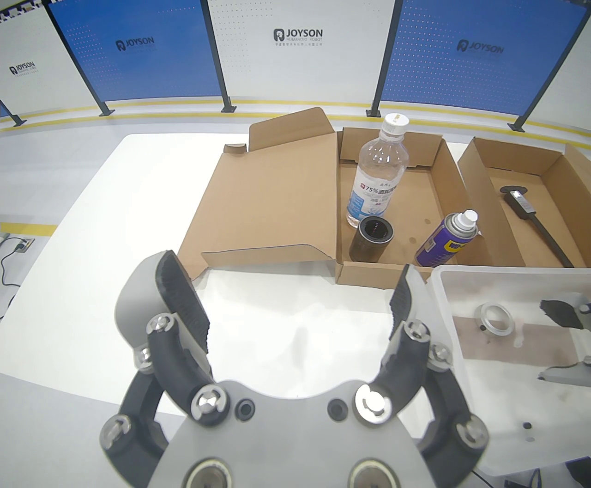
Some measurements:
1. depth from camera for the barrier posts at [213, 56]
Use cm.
I'd estimate 190.7 centimetres.
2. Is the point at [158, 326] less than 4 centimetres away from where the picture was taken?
no
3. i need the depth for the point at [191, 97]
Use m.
Roughly 2.256 metres from the viewpoint.
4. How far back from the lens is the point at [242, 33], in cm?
I'd say 174.7 centimetres.
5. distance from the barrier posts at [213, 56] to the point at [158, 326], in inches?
Estimated: 104.6 inches.
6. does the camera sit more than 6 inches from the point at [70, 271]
yes
